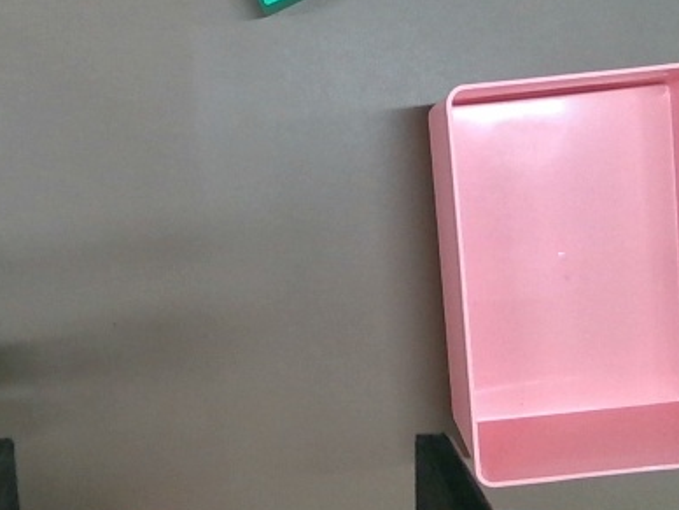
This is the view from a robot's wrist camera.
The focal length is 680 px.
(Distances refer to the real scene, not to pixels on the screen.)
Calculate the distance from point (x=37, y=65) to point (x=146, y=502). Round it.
0.43 metres
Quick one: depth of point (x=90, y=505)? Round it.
0.65 metres
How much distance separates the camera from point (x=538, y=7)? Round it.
0.62 metres
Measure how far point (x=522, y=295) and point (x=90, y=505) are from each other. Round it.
0.46 metres
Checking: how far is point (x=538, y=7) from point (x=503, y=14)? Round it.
0.03 metres
